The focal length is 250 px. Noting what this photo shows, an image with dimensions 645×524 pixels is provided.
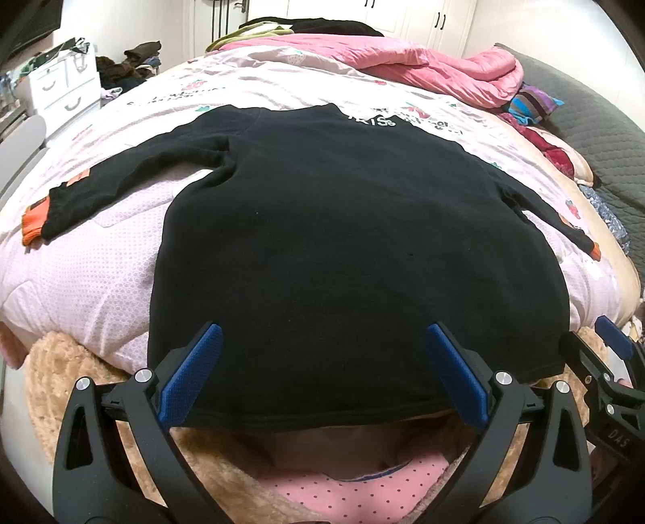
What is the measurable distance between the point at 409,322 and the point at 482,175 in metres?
0.303

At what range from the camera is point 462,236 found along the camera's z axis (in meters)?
0.211

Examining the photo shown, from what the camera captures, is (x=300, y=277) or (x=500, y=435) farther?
(x=300, y=277)

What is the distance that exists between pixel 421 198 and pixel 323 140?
0.462 feet

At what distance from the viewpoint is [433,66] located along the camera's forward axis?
83.0 centimetres

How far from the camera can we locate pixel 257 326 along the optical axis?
0.144m

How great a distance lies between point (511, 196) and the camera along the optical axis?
28.6 cm

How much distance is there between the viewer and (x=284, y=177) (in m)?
0.222

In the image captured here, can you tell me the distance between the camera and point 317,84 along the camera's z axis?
1.674ft

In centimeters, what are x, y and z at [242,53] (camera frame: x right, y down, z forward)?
(-24.2, -62.2, 54.0)

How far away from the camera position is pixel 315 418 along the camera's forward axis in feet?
0.407

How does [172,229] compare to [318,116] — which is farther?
[318,116]

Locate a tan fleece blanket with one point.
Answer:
(52, 381)

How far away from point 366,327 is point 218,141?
23.6cm

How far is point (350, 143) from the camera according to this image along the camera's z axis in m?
0.299

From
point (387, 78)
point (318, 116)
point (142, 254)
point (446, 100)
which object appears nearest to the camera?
point (142, 254)

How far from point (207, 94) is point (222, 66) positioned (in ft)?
0.865

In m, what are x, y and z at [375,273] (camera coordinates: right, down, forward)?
(0.038, 0.012, 0.173)
